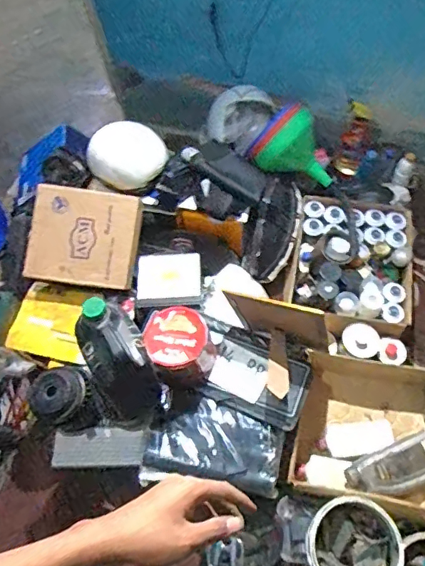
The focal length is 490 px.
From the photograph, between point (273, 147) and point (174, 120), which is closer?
point (273, 147)

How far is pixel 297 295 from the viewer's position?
4.823 ft

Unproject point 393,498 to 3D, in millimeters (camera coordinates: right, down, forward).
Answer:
(449, 529, 1234)

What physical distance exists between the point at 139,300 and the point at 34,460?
519mm

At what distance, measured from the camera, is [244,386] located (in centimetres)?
127.2

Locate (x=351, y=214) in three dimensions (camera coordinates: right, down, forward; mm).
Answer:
(442, -217, 1534)

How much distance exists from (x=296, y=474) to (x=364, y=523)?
235 mm

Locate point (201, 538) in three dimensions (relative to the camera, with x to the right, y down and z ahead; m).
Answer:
(-0.009, 0.241, 0.490)

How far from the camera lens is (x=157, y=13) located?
1532 mm

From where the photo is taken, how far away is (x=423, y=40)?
1351 millimetres

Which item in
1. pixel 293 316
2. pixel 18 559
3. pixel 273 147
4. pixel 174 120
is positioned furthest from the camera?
pixel 174 120

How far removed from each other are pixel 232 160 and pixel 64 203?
513mm

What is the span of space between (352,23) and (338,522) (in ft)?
4.286

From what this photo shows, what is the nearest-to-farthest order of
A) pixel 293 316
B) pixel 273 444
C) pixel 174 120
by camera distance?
pixel 273 444
pixel 293 316
pixel 174 120

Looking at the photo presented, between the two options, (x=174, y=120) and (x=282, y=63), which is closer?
(x=282, y=63)

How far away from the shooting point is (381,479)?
1.237 metres

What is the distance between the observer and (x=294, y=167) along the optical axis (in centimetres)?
155.7

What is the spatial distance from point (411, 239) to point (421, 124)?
15.20 inches

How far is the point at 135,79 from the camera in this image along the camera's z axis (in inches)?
70.04

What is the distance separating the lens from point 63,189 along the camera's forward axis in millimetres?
1445

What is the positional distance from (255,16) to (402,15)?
1.387 ft

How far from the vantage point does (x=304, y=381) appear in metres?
1.236

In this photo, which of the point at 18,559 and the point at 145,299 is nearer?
the point at 18,559
